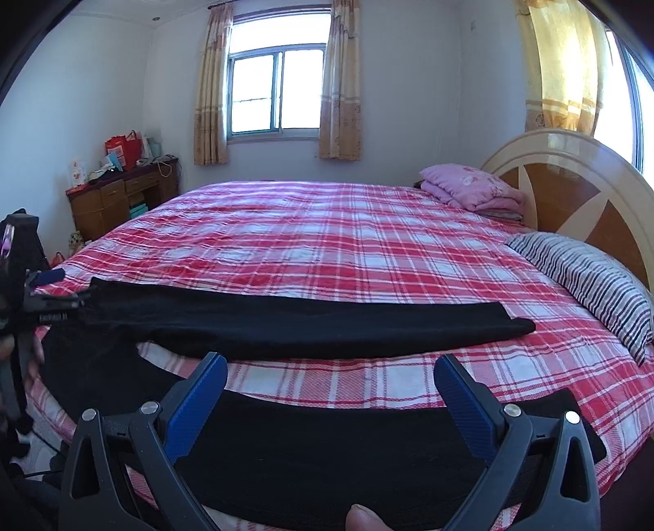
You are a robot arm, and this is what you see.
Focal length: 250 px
[INFO] estimated depth of point <486, 271>: 20.7 inches
[INFO] estimated depth of point <343, 308>: 15.3 inches
[INFO] camera range to point <396, 127>: 74.6 inches
[INFO] point <487, 94> camera range: 46.3 inches
[INFO] camera distance difference point <348, 166> vs point <175, 210>: 48.0 inches
[INFO] range to point <122, 293>: 15.1 inches
